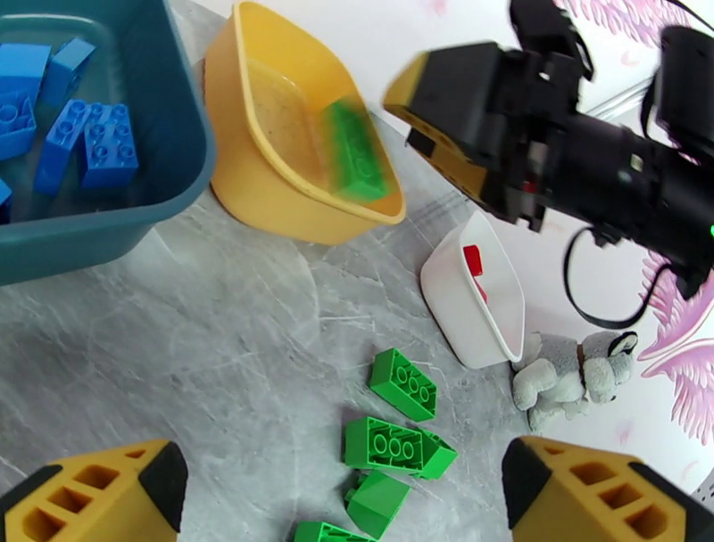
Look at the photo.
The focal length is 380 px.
Operator: how much do we translate the arm in the plane perpendicular to the gripper's axis to target the small blue brick at pixel (68, 64)
Answer in a sentence.
Robot: It needs 0.158 meters left and 0.130 meters up.
Operator: What forward distance along the tool axis separates the fingertips from the yellow tub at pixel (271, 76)? Tell me briefly.
Robot: 0.363 meters in the pointing direction.
Operator: How big is the sideways gap from the hand to the green lego at pixel (397, 381), and which way? Tell me briefly.
Robot: 0.036 meters right, roughly.
Operator: Compute the lateral displacement of the yellow tub from the center of the fingertips. Tell me briefly.
Robot: About 0.082 meters left.
Operator: how much further does the gripper need to advance to be level with the green lego at pixel (397, 381)
Answer in a sentence.
Robot: It's 0.149 meters.
Operator: For the gripper to line up with the yellow tub, what vertical move in the end effector's frame is needed? Answer in a sentence.
Robot: That's 0.116 meters up, gripper frame.
